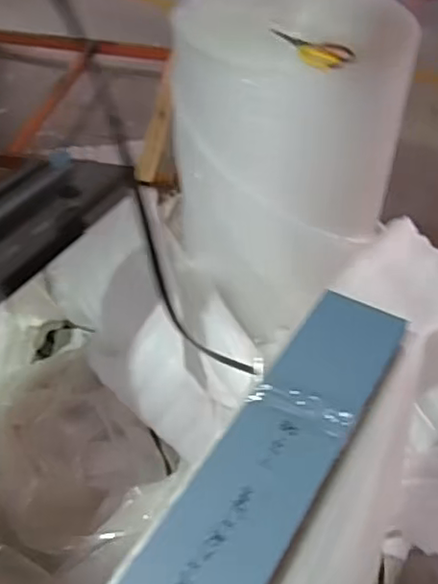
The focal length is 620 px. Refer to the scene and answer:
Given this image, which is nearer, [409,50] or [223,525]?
[223,525]

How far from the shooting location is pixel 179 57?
1.39m

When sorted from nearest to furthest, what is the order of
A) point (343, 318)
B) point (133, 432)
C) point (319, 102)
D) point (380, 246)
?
point (343, 318)
point (380, 246)
point (319, 102)
point (133, 432)

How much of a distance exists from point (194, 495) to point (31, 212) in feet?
1.85

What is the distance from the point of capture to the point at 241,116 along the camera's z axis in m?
1.29

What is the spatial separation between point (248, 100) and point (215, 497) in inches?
34.11

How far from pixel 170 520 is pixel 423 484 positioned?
3.830ft

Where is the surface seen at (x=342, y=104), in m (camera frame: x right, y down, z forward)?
(0.258, -0.393, 1.293)

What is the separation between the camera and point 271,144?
1.32 meters

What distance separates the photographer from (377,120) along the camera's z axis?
137.1 centimetres

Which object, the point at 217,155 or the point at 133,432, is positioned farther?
the point at 133,432

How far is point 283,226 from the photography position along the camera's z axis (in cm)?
145.6

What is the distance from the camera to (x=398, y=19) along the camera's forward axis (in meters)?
1.28

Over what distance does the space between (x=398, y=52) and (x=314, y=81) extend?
21.7 centimetres

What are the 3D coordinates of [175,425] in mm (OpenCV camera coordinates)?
(-95, 292, 1372)

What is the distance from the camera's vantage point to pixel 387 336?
0.80 meters

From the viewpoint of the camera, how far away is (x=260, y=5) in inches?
54.17

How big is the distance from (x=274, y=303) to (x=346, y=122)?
0.47 meters

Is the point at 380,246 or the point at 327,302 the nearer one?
the point at 327,302

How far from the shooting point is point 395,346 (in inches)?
31.33

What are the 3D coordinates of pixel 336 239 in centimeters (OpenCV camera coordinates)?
(28.8, -13.0, 151.4)

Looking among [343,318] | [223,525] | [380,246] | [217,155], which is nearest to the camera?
[223,525]

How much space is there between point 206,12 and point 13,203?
66.7cm
